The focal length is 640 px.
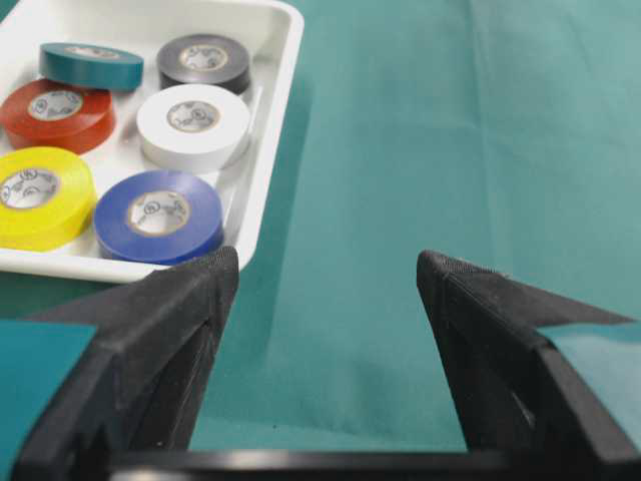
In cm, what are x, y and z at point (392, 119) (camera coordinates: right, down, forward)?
(6.2, -8.9, 48.8)

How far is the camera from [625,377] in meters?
0.088

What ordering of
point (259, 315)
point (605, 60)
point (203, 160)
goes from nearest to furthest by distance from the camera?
point (259, 315) → point (203, 160) → point (605, 60)

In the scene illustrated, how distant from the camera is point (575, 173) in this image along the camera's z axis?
0.457 meters

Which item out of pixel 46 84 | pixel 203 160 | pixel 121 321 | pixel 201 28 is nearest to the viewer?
pixel 121 321

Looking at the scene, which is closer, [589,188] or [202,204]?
[202,204]

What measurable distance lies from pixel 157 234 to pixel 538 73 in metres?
0.360

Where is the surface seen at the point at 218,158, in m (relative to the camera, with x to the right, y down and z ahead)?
(-0.062, -0.052, 0.427)

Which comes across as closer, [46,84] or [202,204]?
[202,204]

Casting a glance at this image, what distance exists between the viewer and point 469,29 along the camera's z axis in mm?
587

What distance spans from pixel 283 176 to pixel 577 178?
0.209 meters

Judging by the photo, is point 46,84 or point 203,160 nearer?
point 203,160

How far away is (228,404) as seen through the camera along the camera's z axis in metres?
0.322

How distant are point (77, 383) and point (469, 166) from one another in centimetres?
40.1

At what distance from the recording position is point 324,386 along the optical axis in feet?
1.090

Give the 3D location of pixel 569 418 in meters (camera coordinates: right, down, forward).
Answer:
(0.035, 0.025, 0.086)

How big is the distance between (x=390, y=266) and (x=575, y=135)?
205 mm

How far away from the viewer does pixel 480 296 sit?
0.387ft

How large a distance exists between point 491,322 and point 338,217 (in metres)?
0.307

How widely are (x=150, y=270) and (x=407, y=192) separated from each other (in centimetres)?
18.7

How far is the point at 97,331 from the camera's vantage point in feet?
0.328

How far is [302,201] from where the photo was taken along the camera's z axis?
42.2cm

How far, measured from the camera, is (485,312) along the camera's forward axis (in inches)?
4.42
